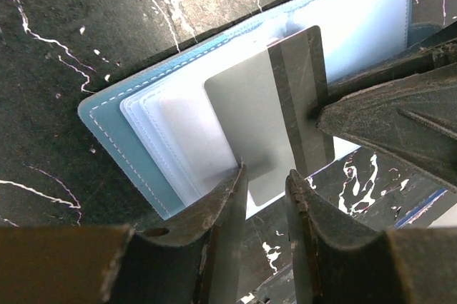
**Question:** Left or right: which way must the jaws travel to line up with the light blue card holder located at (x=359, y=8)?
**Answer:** right

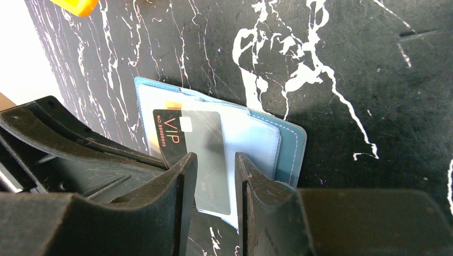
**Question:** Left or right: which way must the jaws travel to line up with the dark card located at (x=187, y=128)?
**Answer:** left

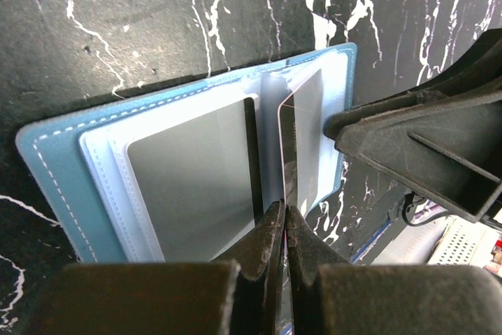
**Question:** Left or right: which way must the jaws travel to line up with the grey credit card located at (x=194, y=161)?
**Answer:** left

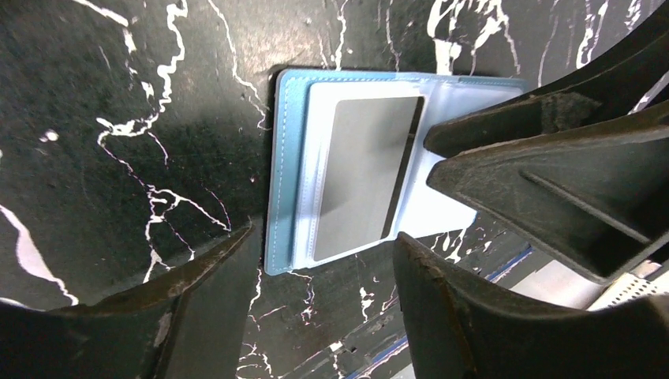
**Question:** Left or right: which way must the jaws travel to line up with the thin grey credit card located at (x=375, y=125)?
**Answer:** right

